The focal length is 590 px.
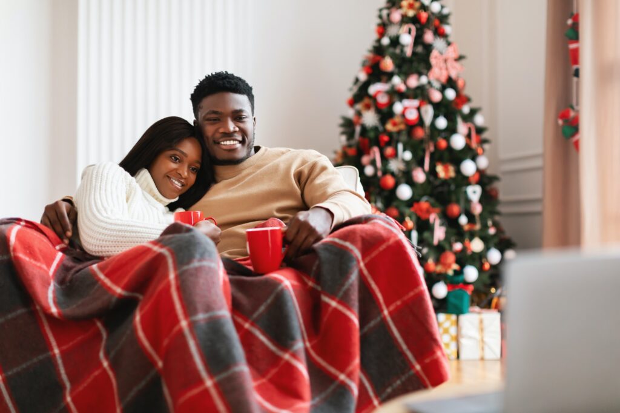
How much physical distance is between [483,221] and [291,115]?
1375 mm

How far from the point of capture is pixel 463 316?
2.73m

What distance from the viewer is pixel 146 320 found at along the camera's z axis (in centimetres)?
109

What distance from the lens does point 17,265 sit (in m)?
1.25

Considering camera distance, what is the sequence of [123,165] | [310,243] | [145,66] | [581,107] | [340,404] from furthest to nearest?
[145,66] > [581,107] > [123,165] > [310,243] > [340,404]

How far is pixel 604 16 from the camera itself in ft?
8.38

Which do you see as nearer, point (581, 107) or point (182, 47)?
point (581, 107)

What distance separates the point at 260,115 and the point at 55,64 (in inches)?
46.4

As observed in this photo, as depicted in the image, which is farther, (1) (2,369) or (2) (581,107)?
(2) (581,107)

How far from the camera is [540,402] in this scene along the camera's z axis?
455 mm

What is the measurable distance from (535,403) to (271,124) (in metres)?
3.29

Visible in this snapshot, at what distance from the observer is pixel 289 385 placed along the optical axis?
1.10m

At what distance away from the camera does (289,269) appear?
1.39 m

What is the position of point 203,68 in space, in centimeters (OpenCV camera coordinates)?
(-61, -79, 341)

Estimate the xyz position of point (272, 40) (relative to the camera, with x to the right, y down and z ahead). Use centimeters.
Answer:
(-23, -102, 364)

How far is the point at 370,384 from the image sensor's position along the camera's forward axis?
1257 mm

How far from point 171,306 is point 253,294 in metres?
0.23

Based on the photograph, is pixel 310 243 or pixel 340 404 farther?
pixel 310 243

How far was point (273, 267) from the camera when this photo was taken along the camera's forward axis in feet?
4.50

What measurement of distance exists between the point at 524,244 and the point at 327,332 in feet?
8.16

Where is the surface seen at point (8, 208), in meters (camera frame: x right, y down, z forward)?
(-1.52, 0.01, 2.98)

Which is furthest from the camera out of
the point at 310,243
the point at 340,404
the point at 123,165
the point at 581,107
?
the point at 581,107

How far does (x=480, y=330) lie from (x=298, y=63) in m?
1.97
